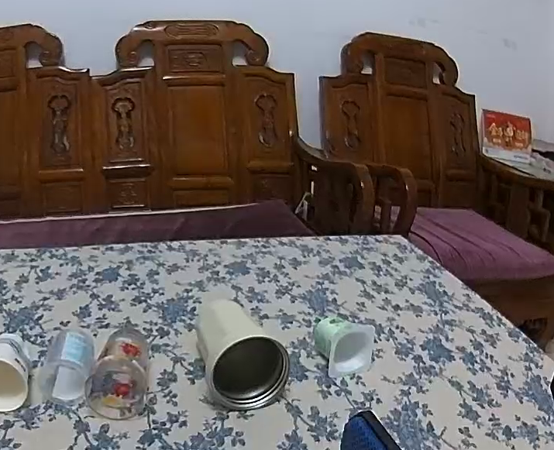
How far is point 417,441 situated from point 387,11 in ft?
5.484

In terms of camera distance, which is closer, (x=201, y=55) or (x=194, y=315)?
(x=194, y=315)

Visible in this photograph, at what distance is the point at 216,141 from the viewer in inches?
63.38

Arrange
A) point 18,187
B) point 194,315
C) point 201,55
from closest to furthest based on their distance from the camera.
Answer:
point 194,315 → point 18,187 → point 201,55

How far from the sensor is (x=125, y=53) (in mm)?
1499

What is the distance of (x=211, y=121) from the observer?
1600 millimetres

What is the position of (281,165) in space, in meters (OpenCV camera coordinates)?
(0.020, -0.208, 1.672)

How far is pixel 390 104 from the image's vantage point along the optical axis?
1.762 meters

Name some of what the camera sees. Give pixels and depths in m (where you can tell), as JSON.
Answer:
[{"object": "small green-and-white cup", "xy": [345, 346], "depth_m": 0.572}, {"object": "cream steel tumbler", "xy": [242, 354], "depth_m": 0.494}, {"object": "white paper cup", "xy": [0, 373], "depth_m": 0.427}, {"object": "clear plastic cup", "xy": [70, 365]}, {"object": "carved wooden sofa", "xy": [76, 147], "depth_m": 1.481}, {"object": "printed glass", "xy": [120, 373]}]

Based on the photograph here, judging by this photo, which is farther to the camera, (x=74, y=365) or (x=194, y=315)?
(x=194, y=315)

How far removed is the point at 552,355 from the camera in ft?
4.784

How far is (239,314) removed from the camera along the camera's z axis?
0.545m

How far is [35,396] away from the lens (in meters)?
0.465

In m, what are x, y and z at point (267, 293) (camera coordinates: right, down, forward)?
(-0.014, 0.111, 0.773)

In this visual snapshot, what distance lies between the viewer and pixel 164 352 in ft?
1.922

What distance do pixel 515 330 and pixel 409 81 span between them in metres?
1.274

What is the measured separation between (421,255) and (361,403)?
1.781 feet

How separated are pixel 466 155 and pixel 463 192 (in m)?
0.153
